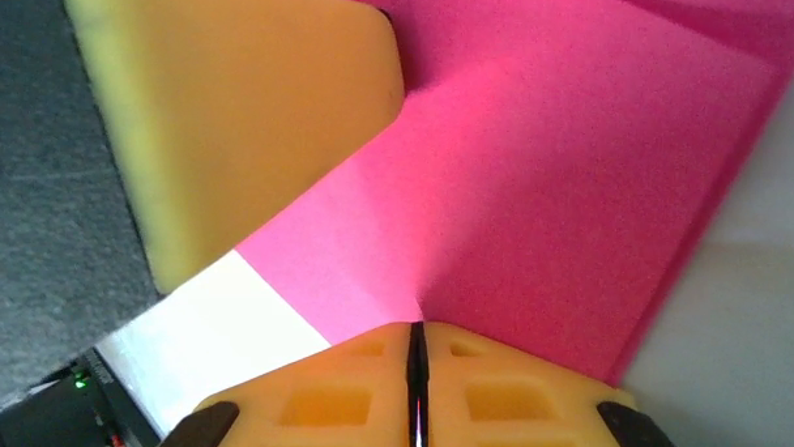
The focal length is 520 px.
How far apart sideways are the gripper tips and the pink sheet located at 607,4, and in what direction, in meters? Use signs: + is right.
0.019
